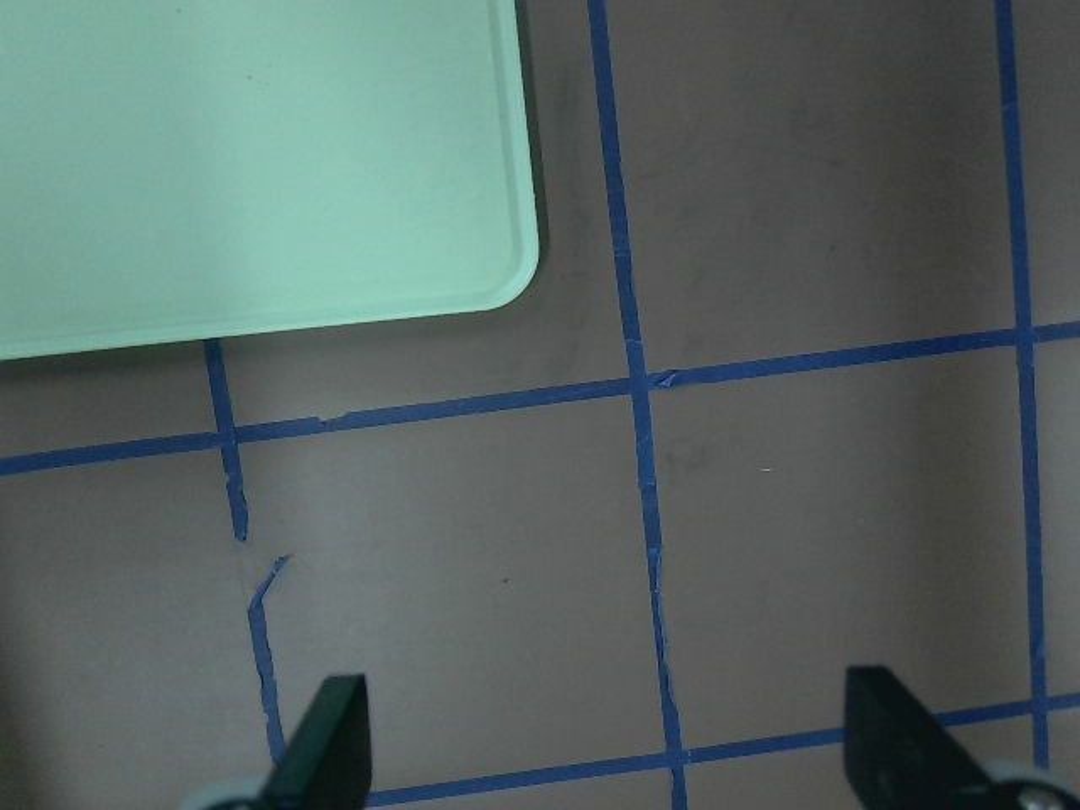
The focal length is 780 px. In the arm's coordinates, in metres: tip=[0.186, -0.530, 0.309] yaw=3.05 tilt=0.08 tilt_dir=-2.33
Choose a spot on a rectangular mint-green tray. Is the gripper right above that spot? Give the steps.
Rectangular mint-green tray: at (226, 167)
Going straight down, the gripper lands at: (544, 480)
Error right in the picture ≈ -0.174 m
Error up in the picture ≈ 0.184 m
Picture right, in the arm's axes = (cos(yaw), sin(yaw)) = (cos(3.05), sin(3.05)) = (-0.996, 0.091)
Picture up, in the arm's axes = (-sin(yaw), cos(yaw)) = (-0.091, -0.996)
Move = error right · picture right + error up · picture up = -0.174 · (-0.996, 0.091) + 0.184 · (-0.091, -0.996) = (0.157, -0.199) m
Goal = tip + move = (0.186, -0.530) + (0.157, -0.199) = (0.343, -0.729) m
Length of the move = √(0.157² + (-0.199)²) = 0.253 m
Lined up (within 0.02 m)? 0.253 ≥ 0.02, so no
